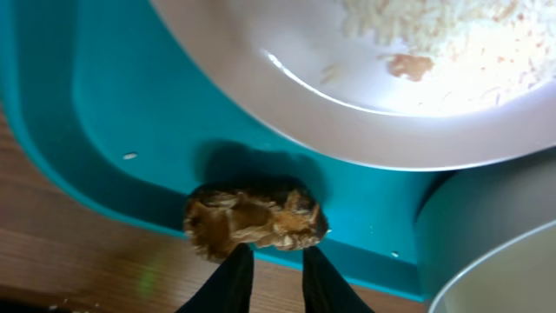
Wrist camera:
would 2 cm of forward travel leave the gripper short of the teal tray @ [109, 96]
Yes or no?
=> yes
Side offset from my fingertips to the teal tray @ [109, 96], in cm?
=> left 6.6 cm
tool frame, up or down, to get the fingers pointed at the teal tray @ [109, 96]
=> up
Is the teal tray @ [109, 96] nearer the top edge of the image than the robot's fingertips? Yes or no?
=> yes
